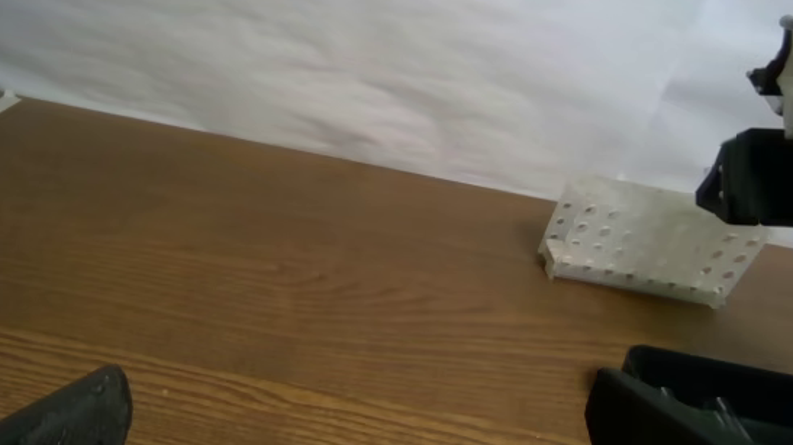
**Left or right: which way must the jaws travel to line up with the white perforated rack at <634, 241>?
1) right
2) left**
1) right

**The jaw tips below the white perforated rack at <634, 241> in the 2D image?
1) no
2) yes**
2) yes

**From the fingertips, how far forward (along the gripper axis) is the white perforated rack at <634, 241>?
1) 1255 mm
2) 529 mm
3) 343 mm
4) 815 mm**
3) 343 mm

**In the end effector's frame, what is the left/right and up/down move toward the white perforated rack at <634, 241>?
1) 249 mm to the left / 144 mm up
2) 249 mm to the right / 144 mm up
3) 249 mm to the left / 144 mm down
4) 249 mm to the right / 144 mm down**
4) 249 mm to the right / 144 mm down

